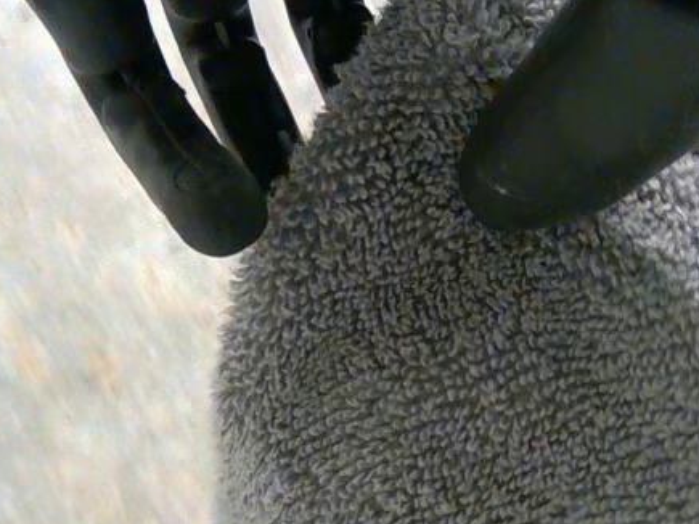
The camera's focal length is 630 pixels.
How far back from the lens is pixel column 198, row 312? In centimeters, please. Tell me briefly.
Around 67.2 centimetres.
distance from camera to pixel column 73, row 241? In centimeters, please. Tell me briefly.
64.7 centimetres from the camera.
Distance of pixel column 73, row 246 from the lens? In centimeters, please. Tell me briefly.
About 64.6 centimetres.
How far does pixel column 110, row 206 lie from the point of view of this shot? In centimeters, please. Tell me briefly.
About 65.9 centimetres.
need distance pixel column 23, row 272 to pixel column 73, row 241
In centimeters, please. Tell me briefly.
That's roughly 5.3 centimetres.
